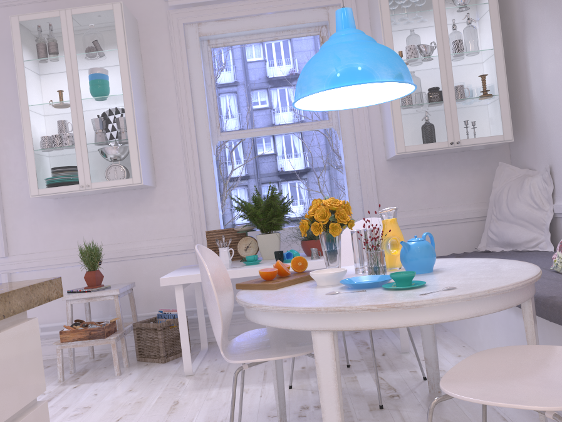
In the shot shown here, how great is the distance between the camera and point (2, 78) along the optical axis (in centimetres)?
434

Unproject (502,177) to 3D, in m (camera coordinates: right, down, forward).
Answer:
(1.61, -0.25, 4.09)

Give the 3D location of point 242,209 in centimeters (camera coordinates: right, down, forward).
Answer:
(-26, -1, 371)

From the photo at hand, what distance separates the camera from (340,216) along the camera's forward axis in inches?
91.8

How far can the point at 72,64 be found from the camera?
12.9ft

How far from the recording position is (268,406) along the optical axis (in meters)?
2.69

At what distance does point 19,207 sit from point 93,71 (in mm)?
1269

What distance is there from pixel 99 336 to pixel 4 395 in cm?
273

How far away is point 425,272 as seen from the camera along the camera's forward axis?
2161mm

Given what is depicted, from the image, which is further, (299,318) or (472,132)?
(472,132)

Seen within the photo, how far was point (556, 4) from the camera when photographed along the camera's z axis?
3.37m

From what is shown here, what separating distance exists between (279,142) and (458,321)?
457 cm

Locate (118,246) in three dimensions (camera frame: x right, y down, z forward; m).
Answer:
(-1.27, 0.27, 4.32)

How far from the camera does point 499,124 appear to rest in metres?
3.90

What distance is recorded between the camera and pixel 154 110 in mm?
4327

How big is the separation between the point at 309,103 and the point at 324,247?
78cm

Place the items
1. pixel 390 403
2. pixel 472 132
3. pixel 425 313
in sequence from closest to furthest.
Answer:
pixel 425 313
pixel 390 403
pixel 472 132

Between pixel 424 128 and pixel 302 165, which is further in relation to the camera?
pixel 302 165

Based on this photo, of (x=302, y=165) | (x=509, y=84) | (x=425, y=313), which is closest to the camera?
(x=425, y=313)

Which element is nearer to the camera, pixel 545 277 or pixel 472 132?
pixel 545 277

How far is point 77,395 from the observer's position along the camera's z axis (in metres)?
3.21

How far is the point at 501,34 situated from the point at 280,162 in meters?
4.10

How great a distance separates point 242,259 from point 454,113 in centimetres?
181
